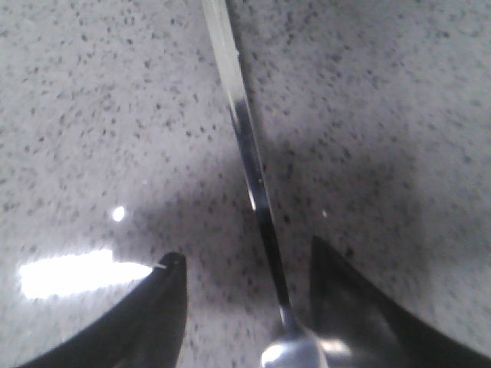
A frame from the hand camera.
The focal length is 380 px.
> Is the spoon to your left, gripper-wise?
No
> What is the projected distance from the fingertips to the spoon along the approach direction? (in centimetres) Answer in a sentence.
Along where the gripper points, the separation between its tips and the spoon is 1.5 centimetres.
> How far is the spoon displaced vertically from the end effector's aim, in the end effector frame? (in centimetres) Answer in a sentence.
Relative to where the jaws point in the wrist view, the spoon is 4.3 centimetres down.
